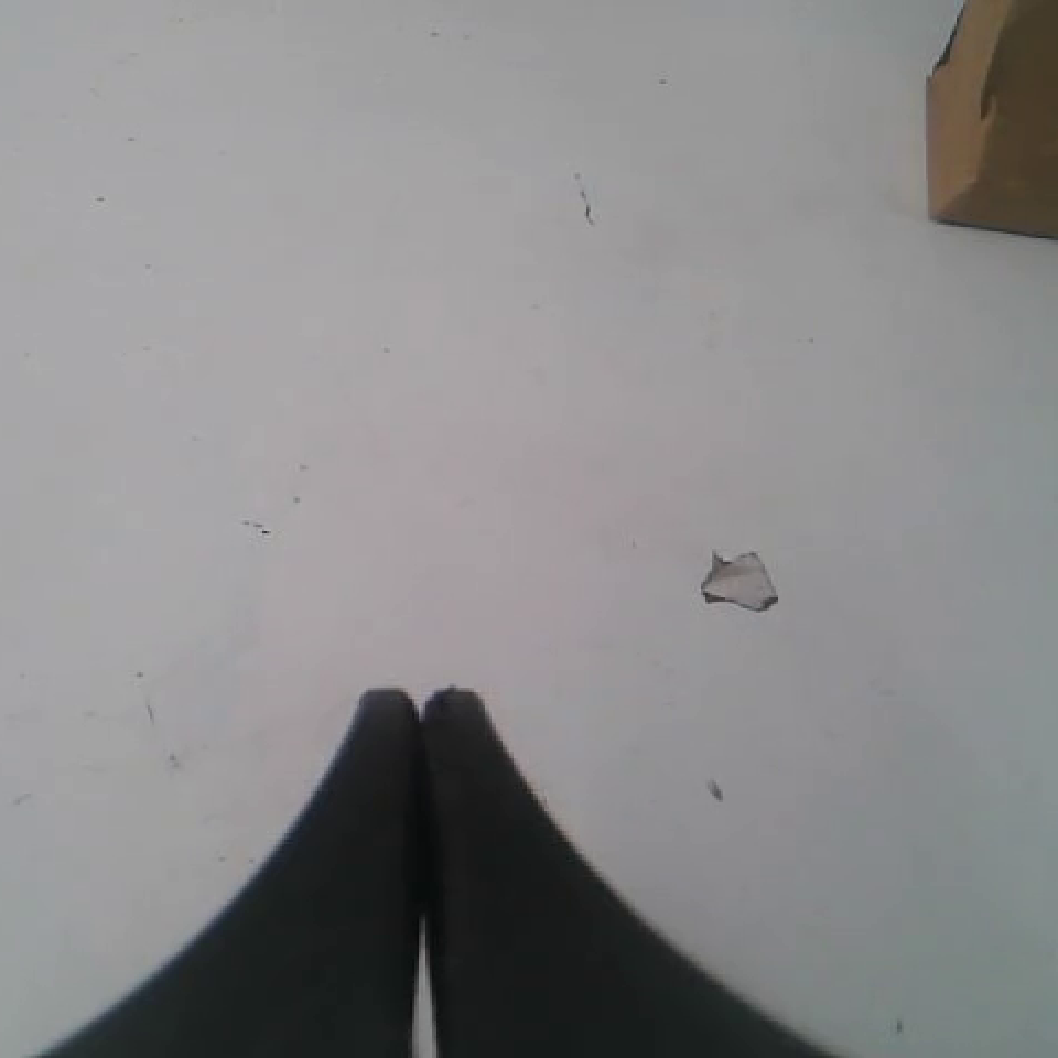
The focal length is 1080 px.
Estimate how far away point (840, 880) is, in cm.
24.6
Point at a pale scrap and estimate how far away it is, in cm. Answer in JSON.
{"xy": [739, 578], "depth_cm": 31.4}
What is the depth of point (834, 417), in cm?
36.8
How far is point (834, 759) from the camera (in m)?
0.269
